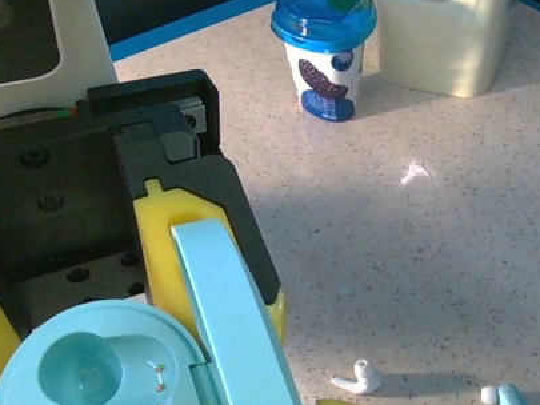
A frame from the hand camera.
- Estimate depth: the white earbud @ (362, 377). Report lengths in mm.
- 323 mm
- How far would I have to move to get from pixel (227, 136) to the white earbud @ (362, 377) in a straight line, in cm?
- 30.2 cm
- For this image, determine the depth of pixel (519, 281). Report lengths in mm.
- 372 mm
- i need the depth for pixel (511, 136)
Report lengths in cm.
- 48.1 cm
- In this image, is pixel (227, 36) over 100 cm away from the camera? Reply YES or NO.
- NO
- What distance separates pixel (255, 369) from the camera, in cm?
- 6.8 cm
